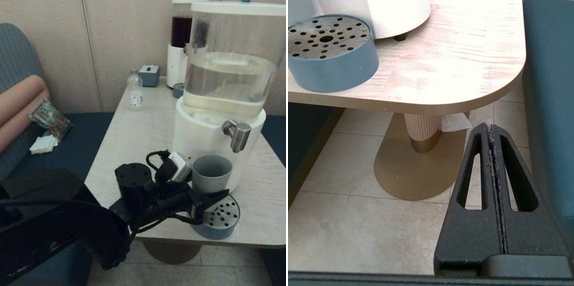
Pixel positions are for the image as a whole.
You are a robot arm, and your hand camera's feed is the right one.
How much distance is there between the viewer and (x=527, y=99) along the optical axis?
1.040 metres

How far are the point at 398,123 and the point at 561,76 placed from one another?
2.643 ft

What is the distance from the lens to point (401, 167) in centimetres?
116.8

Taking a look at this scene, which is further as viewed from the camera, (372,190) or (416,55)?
(372,190)

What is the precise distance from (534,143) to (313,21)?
2.360 ft

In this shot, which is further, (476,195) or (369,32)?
(476,195)

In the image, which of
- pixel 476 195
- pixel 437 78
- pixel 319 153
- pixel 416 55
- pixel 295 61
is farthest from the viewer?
pixel 319 153

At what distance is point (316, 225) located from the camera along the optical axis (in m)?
1.027

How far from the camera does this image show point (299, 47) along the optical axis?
34.3 cm

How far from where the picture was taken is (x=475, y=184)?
1096 mm

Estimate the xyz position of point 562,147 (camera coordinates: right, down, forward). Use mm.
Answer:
(346, 12, 636)

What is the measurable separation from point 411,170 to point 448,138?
0.243 metres

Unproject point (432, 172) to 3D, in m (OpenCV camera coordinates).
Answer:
(0.008, 0.130, 1.137)

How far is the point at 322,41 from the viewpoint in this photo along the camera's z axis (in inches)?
14.08

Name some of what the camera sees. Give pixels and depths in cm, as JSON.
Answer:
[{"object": "tiled floor", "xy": [344, 175], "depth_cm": 116.1}]

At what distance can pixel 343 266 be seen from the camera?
3.036ft

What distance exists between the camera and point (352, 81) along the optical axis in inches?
14.23

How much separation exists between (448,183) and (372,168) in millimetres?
346
